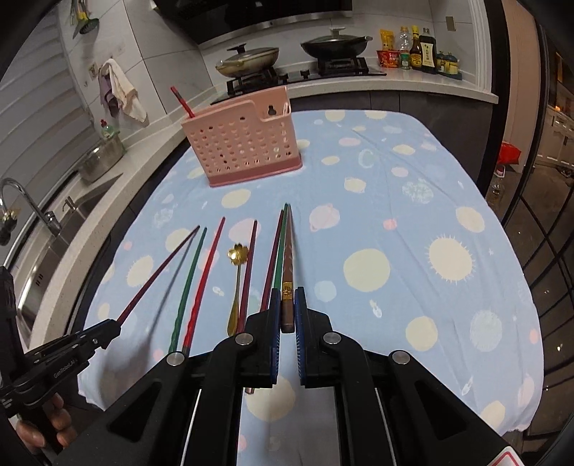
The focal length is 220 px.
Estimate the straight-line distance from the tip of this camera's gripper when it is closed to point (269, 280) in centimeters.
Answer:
12.0

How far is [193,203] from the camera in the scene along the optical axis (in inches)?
15.39

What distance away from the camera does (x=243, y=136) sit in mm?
329

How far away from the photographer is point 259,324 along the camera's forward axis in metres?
0.084

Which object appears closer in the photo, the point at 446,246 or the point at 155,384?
the point at 155,384

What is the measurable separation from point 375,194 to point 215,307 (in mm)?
263

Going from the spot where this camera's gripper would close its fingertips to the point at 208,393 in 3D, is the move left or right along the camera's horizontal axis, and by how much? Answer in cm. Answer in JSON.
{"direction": "left", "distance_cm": 2.3}

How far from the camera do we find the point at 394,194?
294 millimetres

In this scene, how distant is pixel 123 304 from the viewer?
268 mm

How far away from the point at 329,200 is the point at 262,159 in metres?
0.145

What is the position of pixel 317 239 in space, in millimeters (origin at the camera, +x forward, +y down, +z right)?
(271, -1, 35)

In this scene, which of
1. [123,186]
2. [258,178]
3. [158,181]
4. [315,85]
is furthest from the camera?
[315,85]

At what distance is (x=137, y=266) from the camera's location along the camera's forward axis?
1.034ft

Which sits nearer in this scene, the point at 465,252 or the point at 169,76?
the point at 465,252

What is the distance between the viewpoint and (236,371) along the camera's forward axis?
5.9 centimetres

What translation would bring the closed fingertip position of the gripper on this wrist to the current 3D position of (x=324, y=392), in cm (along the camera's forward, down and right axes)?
(2.9, 9.4, 3.0)

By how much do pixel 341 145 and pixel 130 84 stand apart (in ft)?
3.027

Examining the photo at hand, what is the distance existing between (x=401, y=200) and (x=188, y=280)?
0.314 metres

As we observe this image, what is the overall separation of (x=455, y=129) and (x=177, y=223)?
1.076 m

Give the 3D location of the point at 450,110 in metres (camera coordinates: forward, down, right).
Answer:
(0.614, -0.540, 0.667)

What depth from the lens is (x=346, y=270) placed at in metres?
0.235

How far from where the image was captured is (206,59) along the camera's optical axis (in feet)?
3.144

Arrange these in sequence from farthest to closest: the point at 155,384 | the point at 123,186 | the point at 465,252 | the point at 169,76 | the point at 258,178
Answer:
the point at 169,76 > the point at 123,186 > the point at 258,178 > the point at 465,252 > the point at 155,384

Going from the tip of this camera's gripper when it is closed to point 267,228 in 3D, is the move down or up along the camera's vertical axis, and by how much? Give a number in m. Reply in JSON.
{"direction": "up", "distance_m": 0.054}

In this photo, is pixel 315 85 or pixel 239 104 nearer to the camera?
pixel 239 104

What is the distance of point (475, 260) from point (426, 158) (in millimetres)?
229

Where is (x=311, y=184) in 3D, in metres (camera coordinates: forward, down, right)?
(0.345, -0.090, 0.037)
